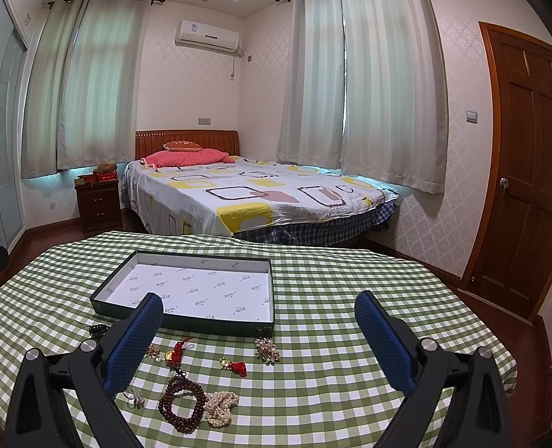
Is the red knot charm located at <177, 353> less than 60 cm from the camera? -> yes
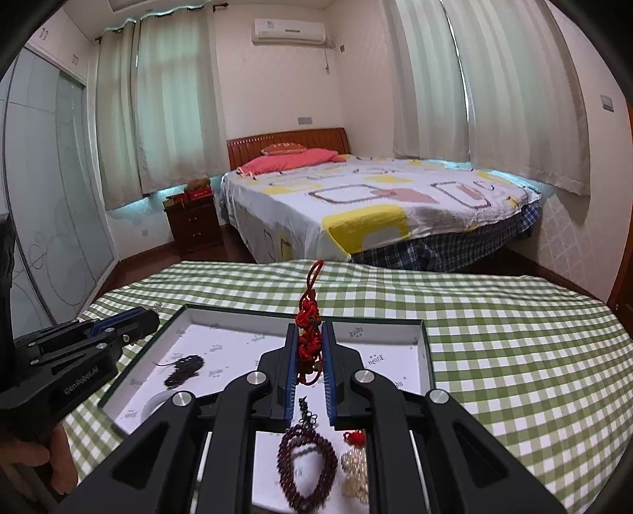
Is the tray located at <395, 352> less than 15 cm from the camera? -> no
